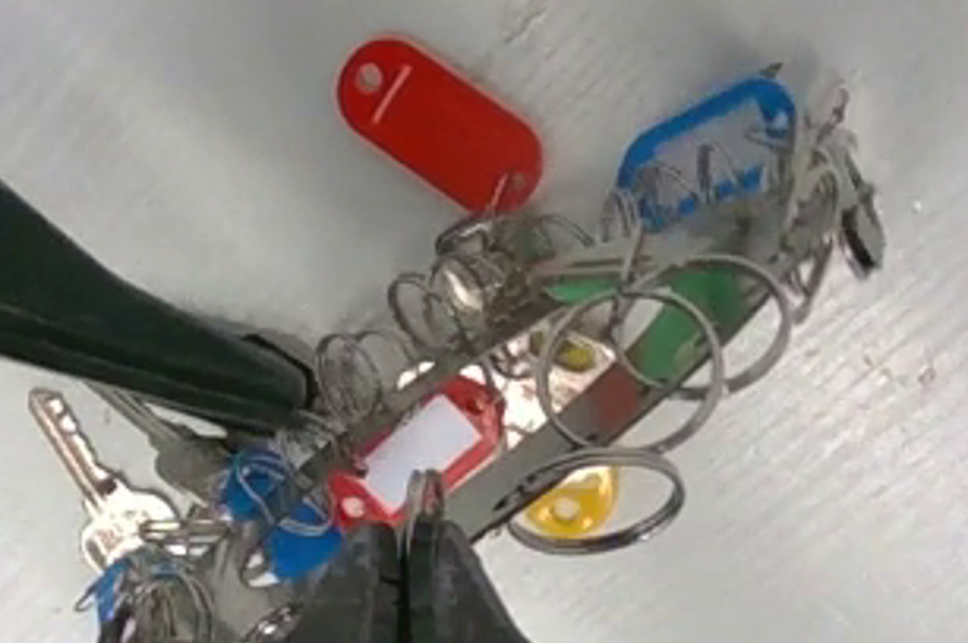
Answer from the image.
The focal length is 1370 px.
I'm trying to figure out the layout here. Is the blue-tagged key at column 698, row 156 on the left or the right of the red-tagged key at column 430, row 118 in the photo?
right

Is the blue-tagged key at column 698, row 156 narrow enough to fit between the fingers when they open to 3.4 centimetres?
yes

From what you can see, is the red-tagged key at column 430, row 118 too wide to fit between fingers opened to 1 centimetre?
yes

